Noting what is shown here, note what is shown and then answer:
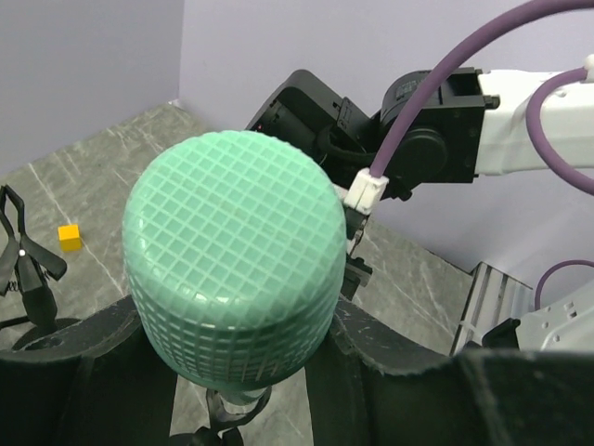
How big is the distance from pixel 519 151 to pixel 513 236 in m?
0.49

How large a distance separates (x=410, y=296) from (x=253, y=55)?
1.682 ft

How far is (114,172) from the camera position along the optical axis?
0.66 meters

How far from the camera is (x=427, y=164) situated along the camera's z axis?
0.27m

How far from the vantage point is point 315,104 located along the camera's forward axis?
287mm

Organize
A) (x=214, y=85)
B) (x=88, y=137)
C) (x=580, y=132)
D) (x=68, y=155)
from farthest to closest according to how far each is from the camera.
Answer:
(x=214, y=85) > (x=88, y=137) > (x=68, y=155) > (x=580, y=132)

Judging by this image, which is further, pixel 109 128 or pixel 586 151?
pixel 109 128

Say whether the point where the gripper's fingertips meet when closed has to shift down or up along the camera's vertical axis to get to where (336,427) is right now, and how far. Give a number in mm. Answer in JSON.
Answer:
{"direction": "down", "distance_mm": 23}

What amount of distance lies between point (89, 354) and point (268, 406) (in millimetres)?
438

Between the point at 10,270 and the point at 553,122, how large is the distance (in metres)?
0.37

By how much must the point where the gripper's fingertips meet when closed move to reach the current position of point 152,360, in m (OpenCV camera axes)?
(-0.016, 0.015, -0.053)

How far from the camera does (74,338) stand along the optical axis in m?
0.08

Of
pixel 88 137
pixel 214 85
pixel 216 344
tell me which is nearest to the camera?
pixel 216 344

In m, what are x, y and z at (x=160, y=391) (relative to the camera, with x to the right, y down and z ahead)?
(-0.036, 0.044, 0.102)

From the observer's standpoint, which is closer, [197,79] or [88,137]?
[88,137]

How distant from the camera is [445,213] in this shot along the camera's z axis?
2.388 ft

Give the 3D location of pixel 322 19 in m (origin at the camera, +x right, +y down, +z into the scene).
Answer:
(0.040, -0.330, 0.656)

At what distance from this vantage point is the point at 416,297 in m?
0.65

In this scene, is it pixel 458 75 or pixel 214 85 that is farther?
pixel 214 85

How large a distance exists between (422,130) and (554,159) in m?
0.08

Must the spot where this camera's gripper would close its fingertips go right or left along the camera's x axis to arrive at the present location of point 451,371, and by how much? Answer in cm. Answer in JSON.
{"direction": "right", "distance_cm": 3.4}

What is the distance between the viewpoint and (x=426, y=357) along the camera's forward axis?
72mm

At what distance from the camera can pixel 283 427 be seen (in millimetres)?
450

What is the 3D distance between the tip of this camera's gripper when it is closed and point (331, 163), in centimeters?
17.5

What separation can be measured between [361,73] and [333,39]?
0.236 feet

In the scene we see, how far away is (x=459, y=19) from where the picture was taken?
572 mm

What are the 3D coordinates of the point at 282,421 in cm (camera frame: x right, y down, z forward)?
(-1.7, 22.7, 45.5)
